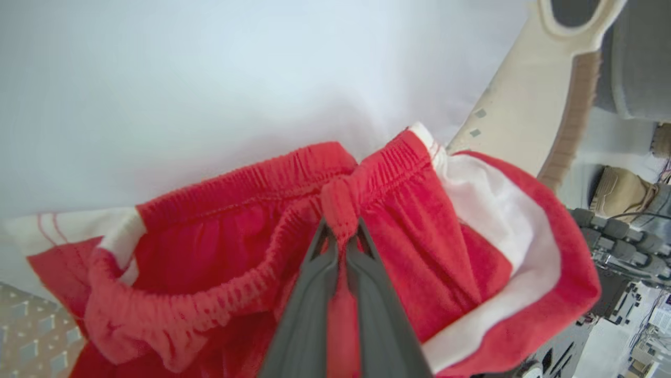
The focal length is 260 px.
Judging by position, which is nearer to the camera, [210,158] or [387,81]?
[210,158]

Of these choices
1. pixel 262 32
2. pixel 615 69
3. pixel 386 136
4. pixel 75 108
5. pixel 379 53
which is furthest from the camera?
pixel 615 69

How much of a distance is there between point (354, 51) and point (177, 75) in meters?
0.104

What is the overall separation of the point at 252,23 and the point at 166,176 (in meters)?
0.097

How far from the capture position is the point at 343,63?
0.162 metres

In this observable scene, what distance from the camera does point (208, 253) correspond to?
12.6cm

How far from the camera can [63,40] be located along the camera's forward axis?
0.349ft

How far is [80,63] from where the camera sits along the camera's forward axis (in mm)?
111

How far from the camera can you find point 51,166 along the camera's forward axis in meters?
0.112

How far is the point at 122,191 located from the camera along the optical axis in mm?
128

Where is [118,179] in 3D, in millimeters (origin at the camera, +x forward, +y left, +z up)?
(126, 111, 11)

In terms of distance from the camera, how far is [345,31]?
15.6cm

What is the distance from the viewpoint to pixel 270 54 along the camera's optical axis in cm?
14.7

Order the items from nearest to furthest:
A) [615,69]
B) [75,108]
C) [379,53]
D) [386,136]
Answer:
[75,108]
[379,53]
[386,136]
[615,69]

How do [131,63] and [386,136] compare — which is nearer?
[131,63]

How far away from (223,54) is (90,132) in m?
0.076

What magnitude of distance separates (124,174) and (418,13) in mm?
186

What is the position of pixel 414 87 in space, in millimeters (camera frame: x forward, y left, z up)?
(171, -53, 76)

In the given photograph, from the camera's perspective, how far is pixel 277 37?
146 mm

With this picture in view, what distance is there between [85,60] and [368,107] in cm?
15.3

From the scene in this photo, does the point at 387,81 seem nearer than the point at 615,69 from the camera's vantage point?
Yes

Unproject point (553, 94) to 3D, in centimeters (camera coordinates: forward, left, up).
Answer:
(13.0, -11.6, 5.6)

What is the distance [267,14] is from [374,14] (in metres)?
0.065
